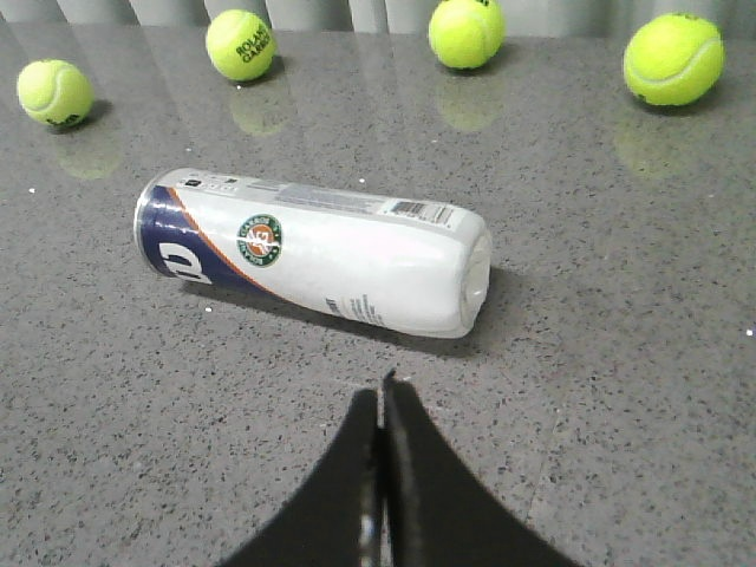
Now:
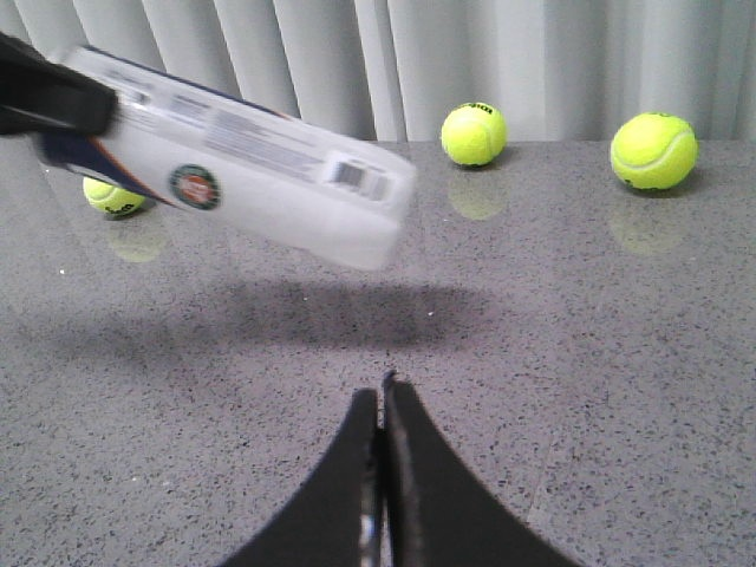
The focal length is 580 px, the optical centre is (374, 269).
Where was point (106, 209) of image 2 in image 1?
[48, 121]
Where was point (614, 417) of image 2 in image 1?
[623, 392]
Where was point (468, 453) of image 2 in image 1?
[464, 433]
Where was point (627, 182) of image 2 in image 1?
[641, 97]
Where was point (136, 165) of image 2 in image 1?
moved
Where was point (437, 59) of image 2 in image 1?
out of view
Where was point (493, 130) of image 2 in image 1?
[489, 27]
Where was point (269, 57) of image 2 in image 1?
out of view
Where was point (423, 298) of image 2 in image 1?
hidden
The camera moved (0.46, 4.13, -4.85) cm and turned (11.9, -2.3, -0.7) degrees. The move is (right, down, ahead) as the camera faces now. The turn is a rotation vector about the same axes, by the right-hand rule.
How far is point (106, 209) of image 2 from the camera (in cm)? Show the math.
Same point in image 1: (48, 121)
Lens distortion: small
Corrected for the turn = (48, 121) rotated by (-11.9, 2.3, 0.7) degrees = (88, 243)
Parallax in y = 243 − 209 = 34 px
Pixels from centre = 243 − 269 = -26 px
Depth = (focal length × move down − pixels from centre × move ahead) ÷ parallax = (580 × 4.13 − (-26) × (-4.85)) ÷ 34 = (2395.4 − 126.1) ÷ 34 = 2269.3 ÷ 34 = 66.7 cm
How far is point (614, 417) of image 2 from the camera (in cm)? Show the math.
Same point in image 1: (623, 392)
Lens distortion: small
Corrected for the turn = (623, 392) rotated by (-11.9, 2.3, 0.7) degrees = (668, 533)
Parallax in y = 533 − 417 = 116 px
Pixels from centre = 533 − 269 = 264 px
Depth = (focal length × move down − pixels from centre × move ahead) ÷ parallax = (580 × 4.13 − 264 × (-4.85)) ÷ 116 = (2395.4 − (-1280.4)) ÷ 116 = 3675.8 ÷ 116 = 31.7 cm
